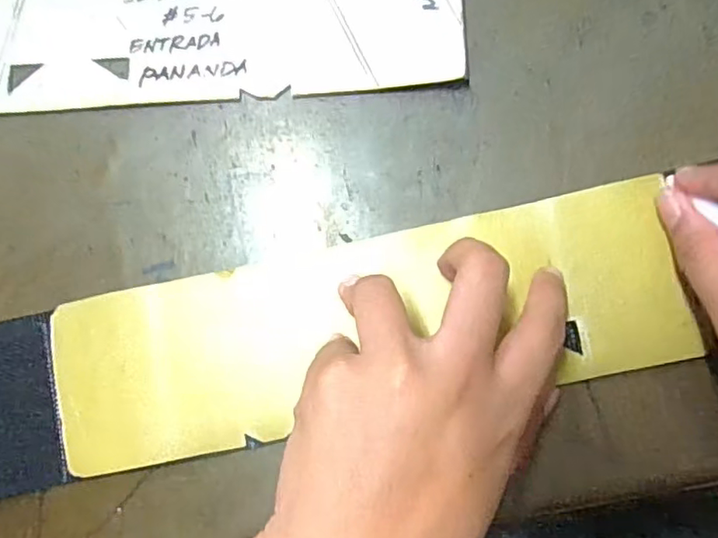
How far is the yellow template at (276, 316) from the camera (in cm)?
25.0
